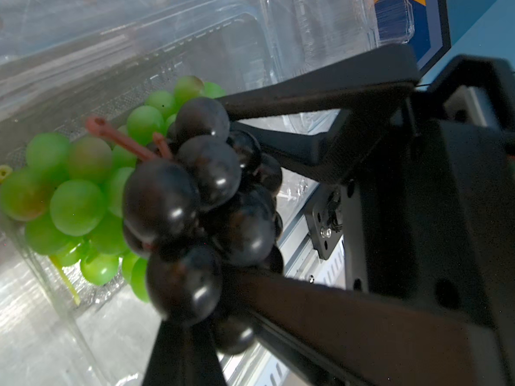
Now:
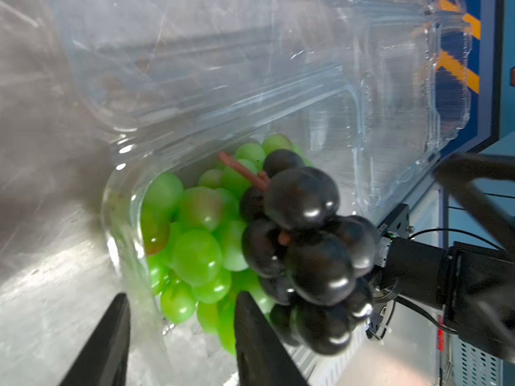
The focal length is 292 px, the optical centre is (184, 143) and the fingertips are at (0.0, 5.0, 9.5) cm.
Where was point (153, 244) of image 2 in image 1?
[27, 207]
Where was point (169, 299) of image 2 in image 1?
[86, 263]
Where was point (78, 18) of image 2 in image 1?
out of view
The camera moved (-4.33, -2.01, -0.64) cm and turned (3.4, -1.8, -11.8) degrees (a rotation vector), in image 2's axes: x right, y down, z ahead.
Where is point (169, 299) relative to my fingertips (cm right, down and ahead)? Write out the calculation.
In image 1: (86, 263)
Lens distortion: small
With the camera's turn undone = (86, 263) rotated by (-3.4, 1.8, 11.8) degrees = (69, 260)
Parallax in x = 69 - 169 = -100 px
Pixels from centre = 69 - 184 = -115 px
Depth = (focal length * move right - pixels from centre * move ahead) / parallax = (292 * (-4.33) - (-115) * (-0.64)) / (-100) = (-1264.36 - 73.6) / (-100) = -1337.96 / (-100) = 13.4 cm
Right of the camera ≈ -0.7 cm
Down from the camera ≈ 6.8 cm
Offset = (right, down, depth) - fingertips = (-0.7, 6.8, 13.4) - (0.0, 5.0, 9.5) = (-0.7, 1.8, 3.9) cm
Would closing now pinch that exact spot? no
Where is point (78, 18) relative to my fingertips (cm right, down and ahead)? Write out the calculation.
In image 1: out of view, so can't triangulate
Depth ≈ 13.0 cm
Right of the camera ≈ -4.7 cm
Down from the camera ≈ -5.2 cm
Offset = (right, down, depth) - fingertips = (-4.7, -5.2, 13.0) - (0.0, 5.0, 9.5) = (-4.7, -10.2, 3.5) cm
Would closing now pinch that exact spot? no
